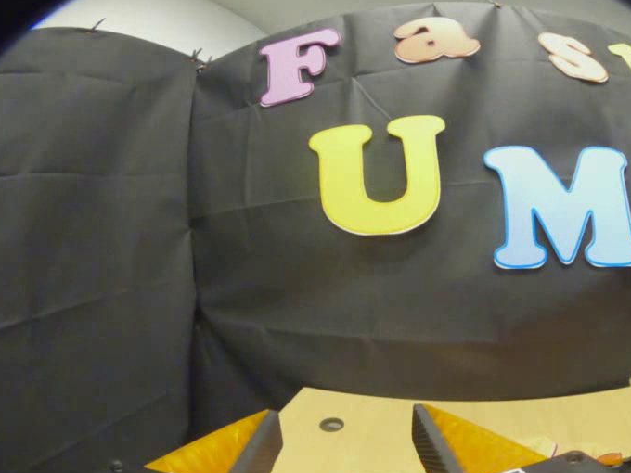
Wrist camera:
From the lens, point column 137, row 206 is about 33 inches away.
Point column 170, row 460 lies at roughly 3 inches from the camera.
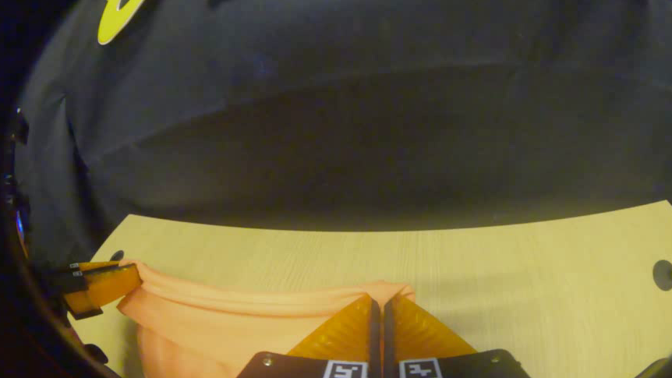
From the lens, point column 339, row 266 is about 10 inches away.
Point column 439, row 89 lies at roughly 8 inches from the camera.
